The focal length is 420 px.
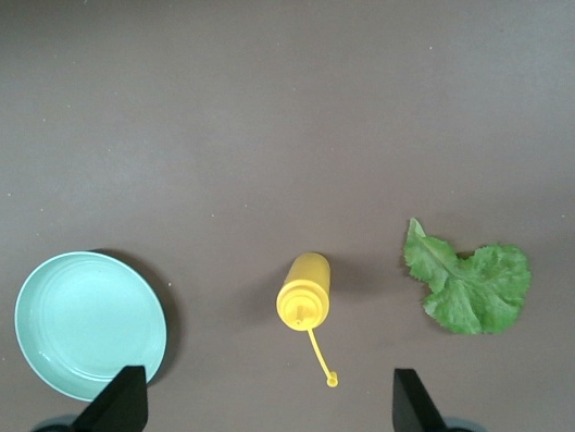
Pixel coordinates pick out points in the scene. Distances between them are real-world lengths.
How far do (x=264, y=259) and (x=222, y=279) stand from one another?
6.0cm

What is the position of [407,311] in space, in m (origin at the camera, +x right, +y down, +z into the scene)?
(0.146, 0.117, 0.508)

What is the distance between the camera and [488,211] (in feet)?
1.58

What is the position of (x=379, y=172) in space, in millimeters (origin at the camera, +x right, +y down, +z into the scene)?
(108, -51, 491)

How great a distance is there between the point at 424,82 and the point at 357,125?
89 mm

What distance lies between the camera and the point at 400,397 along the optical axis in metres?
0.13

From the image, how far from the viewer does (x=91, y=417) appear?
0.381 ft

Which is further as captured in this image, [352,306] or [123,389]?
[352,306]

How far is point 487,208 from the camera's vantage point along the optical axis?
48.1 cm

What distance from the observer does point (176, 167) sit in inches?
20.42

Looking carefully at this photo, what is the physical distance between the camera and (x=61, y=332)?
1.826 feet

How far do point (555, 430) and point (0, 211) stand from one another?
760mm

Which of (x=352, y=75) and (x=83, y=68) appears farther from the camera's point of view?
(x=83, y=68)

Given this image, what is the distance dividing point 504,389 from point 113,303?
1.657ft

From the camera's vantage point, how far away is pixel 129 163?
0.53 m

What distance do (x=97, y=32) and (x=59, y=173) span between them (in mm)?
179

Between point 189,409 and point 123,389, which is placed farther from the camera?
point 189,409

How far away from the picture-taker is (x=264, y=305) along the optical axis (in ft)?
1.73

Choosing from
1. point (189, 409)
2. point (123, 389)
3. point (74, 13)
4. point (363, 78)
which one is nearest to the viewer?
point (123, 389)

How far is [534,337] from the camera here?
49.3cm

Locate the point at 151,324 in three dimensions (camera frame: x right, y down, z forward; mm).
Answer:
(-173, 139, 537)

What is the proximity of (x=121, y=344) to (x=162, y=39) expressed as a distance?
1.262 ft

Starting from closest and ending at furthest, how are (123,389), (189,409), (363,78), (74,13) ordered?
(123,389), (363,78), (74,13), (189,409)
